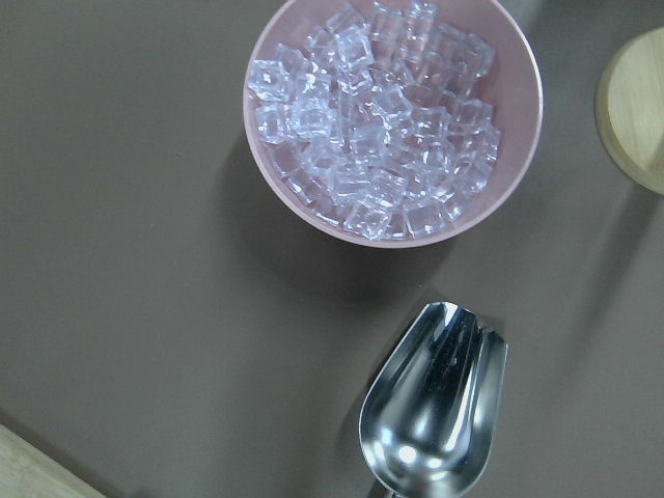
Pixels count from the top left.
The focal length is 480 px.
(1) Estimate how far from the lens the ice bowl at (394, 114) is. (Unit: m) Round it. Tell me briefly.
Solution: From where the picture was taken, the ice bowl at (394, 114) is about 0.37 m away.
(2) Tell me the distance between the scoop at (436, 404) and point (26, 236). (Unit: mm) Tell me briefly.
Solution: The estimated distance from point (26, 236) to the scoop at (436, 404) is 371 mm.
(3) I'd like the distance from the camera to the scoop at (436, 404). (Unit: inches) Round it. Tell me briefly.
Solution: The estimated depth of the scoop at (436, 404) from the camera is 14 in.
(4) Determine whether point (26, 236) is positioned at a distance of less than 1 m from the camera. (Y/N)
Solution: Y
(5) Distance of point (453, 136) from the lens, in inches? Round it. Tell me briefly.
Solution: Point (453, 136) sits 15 in from the camera.
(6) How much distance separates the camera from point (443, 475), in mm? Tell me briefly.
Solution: In camera coordinates, point (443, 475) has a depth of 347 mm.
